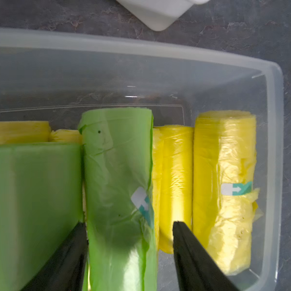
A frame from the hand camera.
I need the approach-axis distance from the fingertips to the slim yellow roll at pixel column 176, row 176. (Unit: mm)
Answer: About 69 millimetres.
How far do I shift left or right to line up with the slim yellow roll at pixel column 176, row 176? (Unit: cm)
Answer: 4.9 centimetres right.
